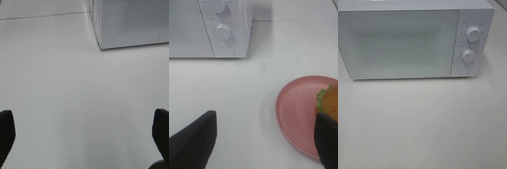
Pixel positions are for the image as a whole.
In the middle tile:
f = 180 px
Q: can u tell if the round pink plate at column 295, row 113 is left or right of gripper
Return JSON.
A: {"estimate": "right"}
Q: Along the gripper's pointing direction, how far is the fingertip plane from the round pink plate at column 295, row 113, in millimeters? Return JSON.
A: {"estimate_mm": 240}
